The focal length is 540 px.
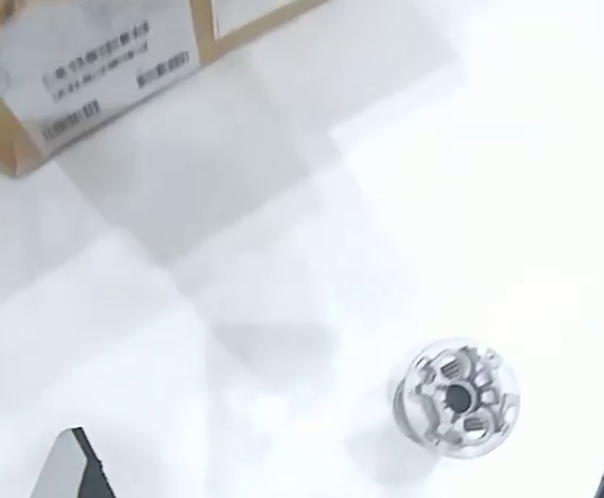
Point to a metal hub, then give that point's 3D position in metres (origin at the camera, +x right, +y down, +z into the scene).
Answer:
[454,400], at (0.068, 0.071, 0.238)

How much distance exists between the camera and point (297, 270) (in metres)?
0.317

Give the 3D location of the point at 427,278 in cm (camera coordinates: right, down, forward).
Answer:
(7.1, 2.0, 31.6)

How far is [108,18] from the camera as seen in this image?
0.280 m

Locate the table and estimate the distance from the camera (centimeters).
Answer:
[19,344], 30.2 centimeters

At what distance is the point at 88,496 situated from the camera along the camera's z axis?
92mm

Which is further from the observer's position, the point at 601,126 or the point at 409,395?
the point at 601,126

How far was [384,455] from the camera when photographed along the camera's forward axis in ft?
0.925

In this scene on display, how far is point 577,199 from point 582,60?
0.332ft

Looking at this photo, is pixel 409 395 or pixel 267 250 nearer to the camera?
pixel 409 395

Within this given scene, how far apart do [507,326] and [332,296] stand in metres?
0.105

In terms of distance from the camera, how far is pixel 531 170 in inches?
13.39

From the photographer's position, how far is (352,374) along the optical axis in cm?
29.7

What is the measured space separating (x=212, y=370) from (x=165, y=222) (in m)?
0.088

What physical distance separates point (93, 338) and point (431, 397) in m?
0.182

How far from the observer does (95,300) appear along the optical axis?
0.311 metres

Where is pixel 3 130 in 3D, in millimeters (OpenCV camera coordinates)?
(-143, -53, 296)

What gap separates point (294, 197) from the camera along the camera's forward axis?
33.2cm
